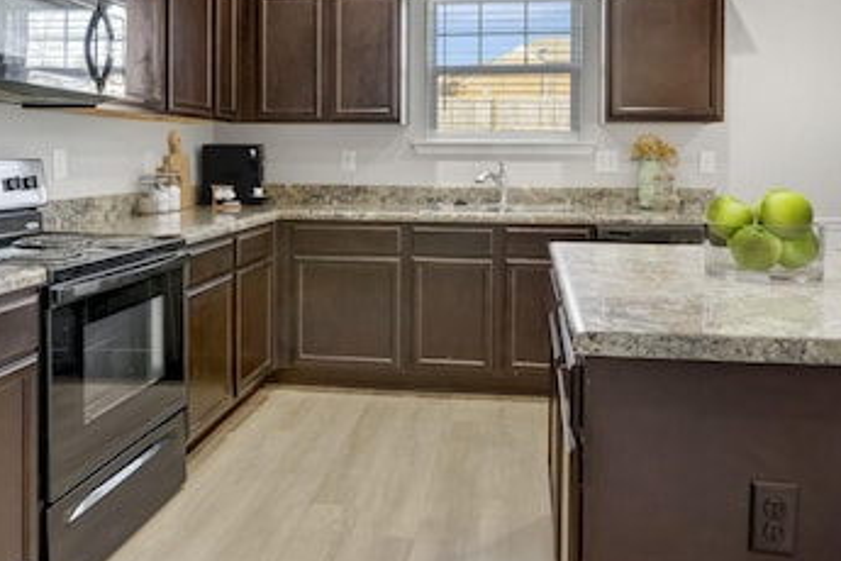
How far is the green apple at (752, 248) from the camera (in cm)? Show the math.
Edge pixels: (728, 245), (782, 245)
Actual size ≈ 12.5 cm
Size in pixels = 782 - 728 = 54 px
Focal length ≈ 740 px
Distance from the camera = focal length · actual size / size in pixels = 740 · 12.5 / 54 = 171.3 cm
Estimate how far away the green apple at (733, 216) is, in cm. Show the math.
Edge pixels: (723, 193), (723, 245)
Actual size ≈ 12.5 cm
Size in pixels = 245 - 193 = 52 px
Distance from the camera = focal length · actual size / size in pixels = 740 · 12.5 / 52 = 177.9 cm
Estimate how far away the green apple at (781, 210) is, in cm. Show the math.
Edge pixels: (756, 214), (814, 214)
Actual size ≈ 13.2 cm
Size in pixels = 814 - 756 = 58 px
Distance from the camera = focal length · actual size / size in pixels = 740 · 13.2 / 58 = 168.4 cm
